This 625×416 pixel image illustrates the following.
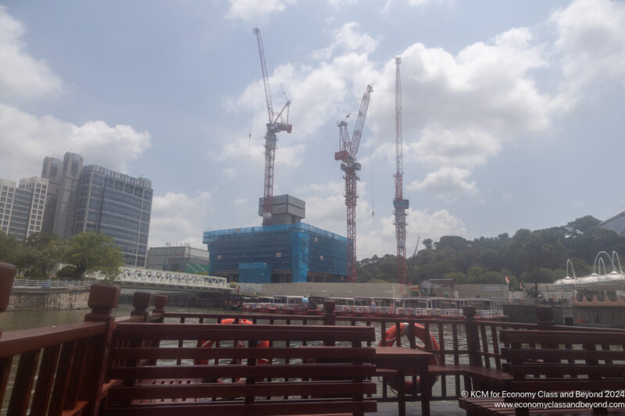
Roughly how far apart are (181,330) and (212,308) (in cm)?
6487

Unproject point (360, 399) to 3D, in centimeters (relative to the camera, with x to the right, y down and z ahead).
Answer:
(38, 152, 296)

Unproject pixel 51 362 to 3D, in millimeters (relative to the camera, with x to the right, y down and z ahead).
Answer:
(-1342, 794, 1911)

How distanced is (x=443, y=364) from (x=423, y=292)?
7219 centimetres

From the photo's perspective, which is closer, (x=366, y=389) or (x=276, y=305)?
(x=366, y=389)

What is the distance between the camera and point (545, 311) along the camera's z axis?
5430mm

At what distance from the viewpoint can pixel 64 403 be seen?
216cm

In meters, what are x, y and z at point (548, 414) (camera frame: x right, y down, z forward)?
(2.31, 2.02, 3.65)

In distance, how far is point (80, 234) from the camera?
151 ft

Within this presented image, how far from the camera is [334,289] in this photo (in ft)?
215

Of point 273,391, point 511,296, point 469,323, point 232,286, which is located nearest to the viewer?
point 273,391

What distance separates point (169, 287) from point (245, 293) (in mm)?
15747

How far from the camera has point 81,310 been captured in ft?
125

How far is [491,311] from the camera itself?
41.3 meters

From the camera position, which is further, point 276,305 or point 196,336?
point 276,305

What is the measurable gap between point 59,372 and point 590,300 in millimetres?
54415

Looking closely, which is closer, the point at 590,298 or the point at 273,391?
the point at 273,391

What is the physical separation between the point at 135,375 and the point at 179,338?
368mm

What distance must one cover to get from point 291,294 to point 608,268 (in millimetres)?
56272

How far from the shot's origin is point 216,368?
268cm

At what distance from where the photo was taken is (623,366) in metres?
3.54

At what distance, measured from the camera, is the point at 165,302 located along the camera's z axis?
5.00 m

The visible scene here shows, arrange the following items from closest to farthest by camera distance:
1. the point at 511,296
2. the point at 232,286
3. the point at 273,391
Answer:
the point at 273,391, the point at 511,296, the point at 232,286
